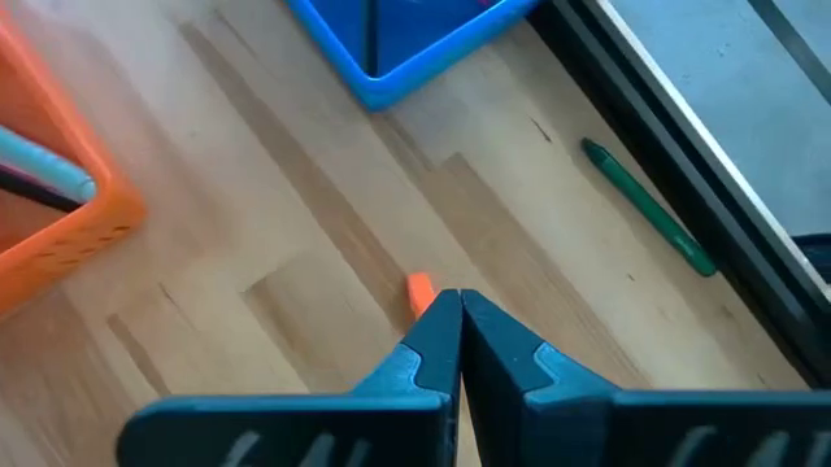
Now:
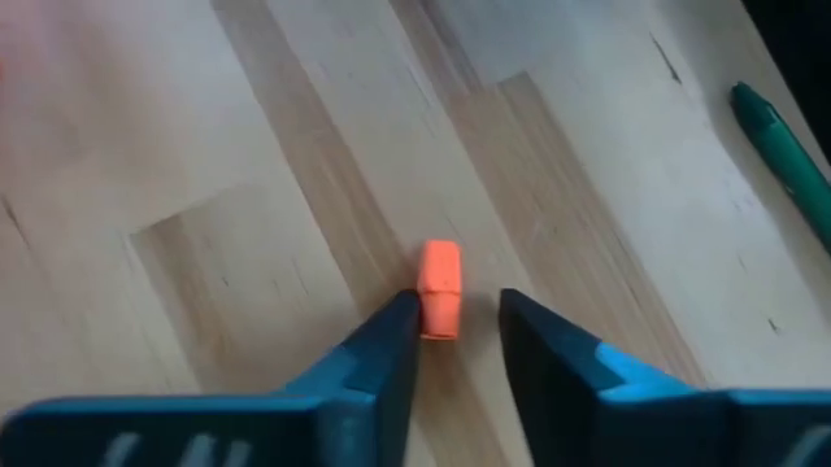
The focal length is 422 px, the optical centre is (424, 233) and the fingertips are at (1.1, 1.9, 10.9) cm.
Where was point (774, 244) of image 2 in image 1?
[624, 230]
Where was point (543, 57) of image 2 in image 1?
[466, 141]
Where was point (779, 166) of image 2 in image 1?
[617, 182]
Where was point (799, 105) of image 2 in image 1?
[622, 142]
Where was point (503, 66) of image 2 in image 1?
[444, 152]
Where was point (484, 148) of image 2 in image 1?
[442, 203]
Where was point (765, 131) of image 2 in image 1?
[603, 163]
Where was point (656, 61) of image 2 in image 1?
[534, 131]
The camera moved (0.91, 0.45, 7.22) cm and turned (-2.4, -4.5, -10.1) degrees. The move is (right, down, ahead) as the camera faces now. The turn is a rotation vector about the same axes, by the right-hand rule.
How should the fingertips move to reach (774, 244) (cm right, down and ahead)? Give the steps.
Same point in image 1: (624, 230)
Lens distortion: small
Without the rotation = (624, 230) rotated by (2.4, 4.5, 10.1) degrees = (665, 251)
Disparity in x = 665 − 774 = -109 px
Pixels from centre = 665 − 424 = 241 px
Depth = (focal length × move right − pixels from centre × move ahead) ÷ disparity = (422 × 0.91 − 241 × 7.22) ÷ (-109) = (384.02 − 1740.02) ÷ (-109) = -1356 ÷ (-109) = 12.4 cm
Right of the camera = (x − centre x) × depth ÷ focal length = (774 − 424) × 12.4 ÷ 422 = 10.3 cm
Down from the camera = (y − centre y) × depth ÷ focal length = (244 − 233) × 12.4 ÷ 422 = 0.3 cm
Offset = (right, down, depth) − fingertips = (10.3, 0.3, 12.4) − (1.1, 1.9, 10.9) = (9.2, -1.6, 1.5) cm
Is that point where the fingertips would close? no
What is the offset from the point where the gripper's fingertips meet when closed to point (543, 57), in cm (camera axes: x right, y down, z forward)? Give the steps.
Same point in image 1: (466, 141)
Lens distortion: small
Without the rotation = (466, 141) rotated by (2.4, 4.5, 10.1) degrees = (518, 133)
Disparity in y = 133 − 57 = 76 px
Pixels from centre = 133 − 233 = -100 px
Depth = (focal length × move down − pixels from centre × move ahead) ÷ disparity = (422 × 0.45 − (-100) × 7.22) ÷ 76 = (189.9 − (-722)) ÷ 76 = 911.9 ÷ 76 = 12.0 cm
Right of the camera = (x − centre x) × depth ÷ focal length = (543 − 424) × 12.0 ÷ 422 = 3.4 cm
Down from the camera = (y − centre y) × depth ÷ focal length = (57 − 233) × 12.0 ÷ 422 = -5.0 cm
Offset = (right, down, depth) − fingertips = (3.4, -5.0, 12.0) − (1.1, 1.9, 10.9) = (2.3, -6.9, 1.1) cm
Is that point where the fingertips would close? no
